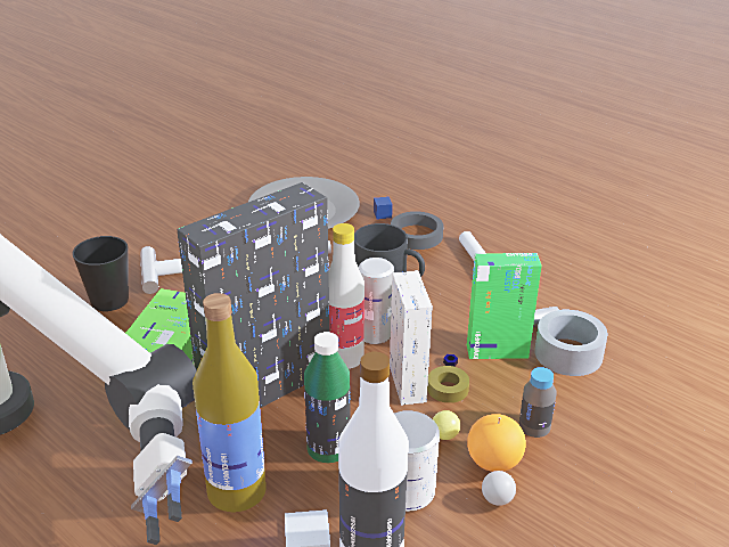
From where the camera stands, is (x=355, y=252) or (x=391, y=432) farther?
(x=355, y=252)

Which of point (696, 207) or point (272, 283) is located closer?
point (272, 283)

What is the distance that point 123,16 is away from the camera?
2724 mm

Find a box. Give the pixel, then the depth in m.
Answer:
(410, 336), 1.229 m

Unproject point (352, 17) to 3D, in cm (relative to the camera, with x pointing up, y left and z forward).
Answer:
(77.8, 3.6, 272.9)

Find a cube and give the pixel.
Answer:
[383,207]

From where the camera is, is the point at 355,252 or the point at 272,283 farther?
the point at 355,252

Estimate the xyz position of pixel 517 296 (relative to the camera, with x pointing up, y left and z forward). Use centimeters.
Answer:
(-3.4, -22.6, 132.1)

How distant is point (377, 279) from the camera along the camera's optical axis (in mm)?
1340

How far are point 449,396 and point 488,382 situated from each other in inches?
3.09

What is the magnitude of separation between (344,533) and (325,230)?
40.4 centimetres

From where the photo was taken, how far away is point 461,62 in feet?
7.967

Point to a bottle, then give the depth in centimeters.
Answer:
(538, 403), 121.2 centimeters

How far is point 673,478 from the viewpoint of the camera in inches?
46.65

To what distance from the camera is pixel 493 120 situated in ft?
6.948

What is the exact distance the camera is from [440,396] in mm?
1300

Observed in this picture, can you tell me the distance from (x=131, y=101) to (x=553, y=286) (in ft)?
3.893

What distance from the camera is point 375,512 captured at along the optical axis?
3.221 feet

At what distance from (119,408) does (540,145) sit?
3.938 feet

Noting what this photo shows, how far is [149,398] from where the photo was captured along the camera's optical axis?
111.2cm
